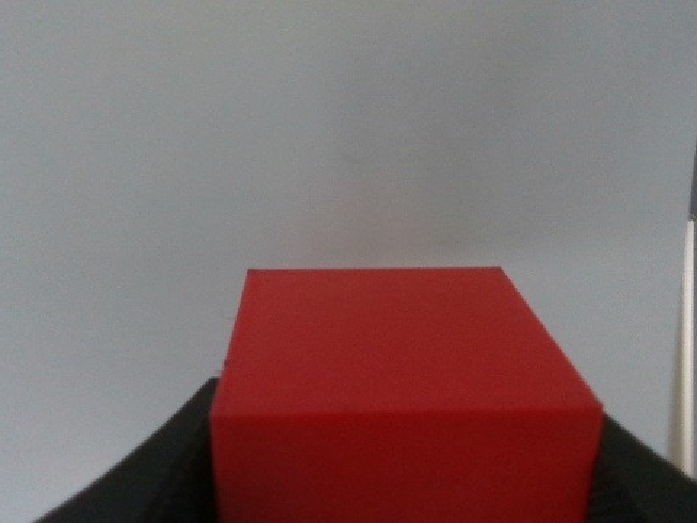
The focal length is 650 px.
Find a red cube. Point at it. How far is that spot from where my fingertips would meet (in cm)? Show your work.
Where the fingertips would meet: pixel (380, 442), depth ≈ 11.9 cm
Red cube: pixel (405, 408), depth ≈ 9.3 cm
Ahead = object depth - fingertip depth = 9.3 - 11.9 = -2.6 cm
Right of the fingertips ≈ 0.2 cm
Down from the fingertips ≈ -1.2 cm
Straight-line distance = sqrt(ahead^2 + right^2 + down^2) = sqrt((-2.6)^2 + 0.2^2 + (-1.2)^2) = 2.9 cm
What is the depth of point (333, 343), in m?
0.111
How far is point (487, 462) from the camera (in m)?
0.096
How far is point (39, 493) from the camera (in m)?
0.183
